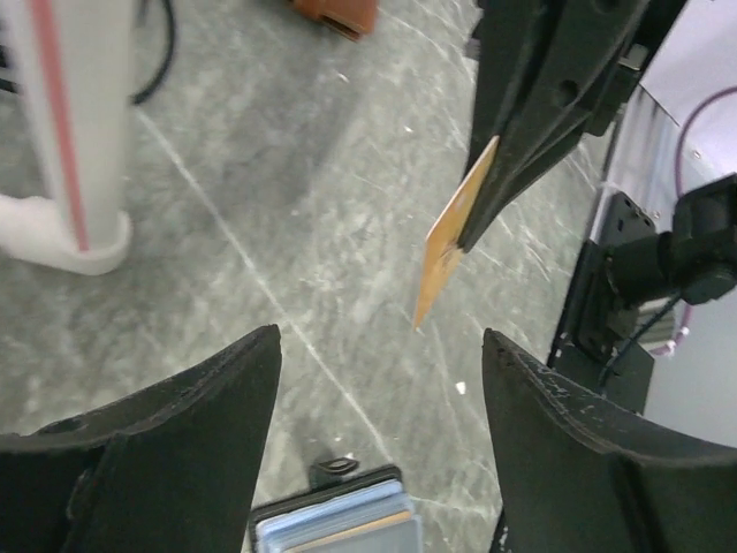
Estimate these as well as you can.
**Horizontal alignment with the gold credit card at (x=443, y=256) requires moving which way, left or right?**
right

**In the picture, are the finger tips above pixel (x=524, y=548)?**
yes

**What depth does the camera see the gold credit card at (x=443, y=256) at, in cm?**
21.3

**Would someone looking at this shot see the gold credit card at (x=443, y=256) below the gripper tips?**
no

